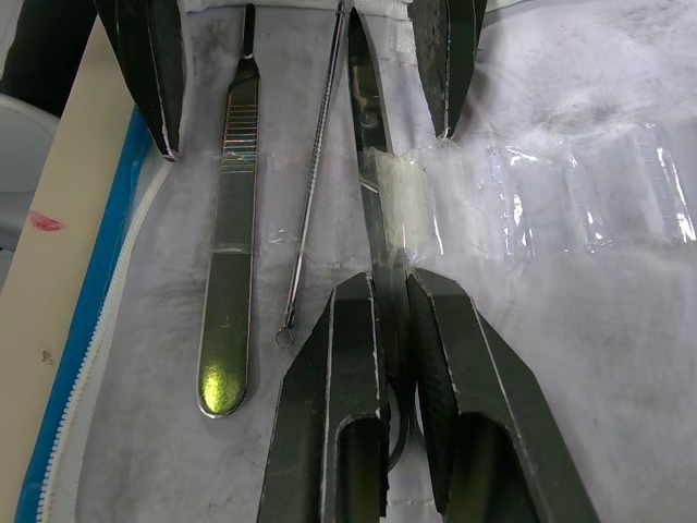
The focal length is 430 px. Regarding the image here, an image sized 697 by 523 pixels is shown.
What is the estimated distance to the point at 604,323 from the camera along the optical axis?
0.099m

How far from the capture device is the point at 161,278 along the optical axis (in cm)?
10.3

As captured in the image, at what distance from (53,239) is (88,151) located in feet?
0.089

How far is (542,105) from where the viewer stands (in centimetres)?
12.2

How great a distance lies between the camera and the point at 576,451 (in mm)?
91

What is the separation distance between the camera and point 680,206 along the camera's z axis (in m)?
0.106

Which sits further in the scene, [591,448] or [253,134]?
[253,134]

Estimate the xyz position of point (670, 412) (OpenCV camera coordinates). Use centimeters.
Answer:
(6.9, 3.3, 9.1)

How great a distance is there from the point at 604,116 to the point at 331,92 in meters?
0.078

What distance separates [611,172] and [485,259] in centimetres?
4.2

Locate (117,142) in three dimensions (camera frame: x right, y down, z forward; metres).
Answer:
(-0.066, -0.033, 0.121)

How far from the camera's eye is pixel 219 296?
0.101m

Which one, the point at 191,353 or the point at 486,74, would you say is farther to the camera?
the point at 486,74

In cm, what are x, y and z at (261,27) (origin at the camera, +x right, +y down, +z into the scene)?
(-2.8, -7.5, 13.7)

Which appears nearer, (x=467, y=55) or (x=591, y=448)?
(x=591, y=448)

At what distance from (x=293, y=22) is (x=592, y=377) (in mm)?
135

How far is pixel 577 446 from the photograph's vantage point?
0.300 feet

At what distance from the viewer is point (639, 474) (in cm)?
8.8

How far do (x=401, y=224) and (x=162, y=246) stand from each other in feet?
0.198

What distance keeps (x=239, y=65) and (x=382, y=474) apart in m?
0.120

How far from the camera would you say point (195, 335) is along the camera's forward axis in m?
0.099
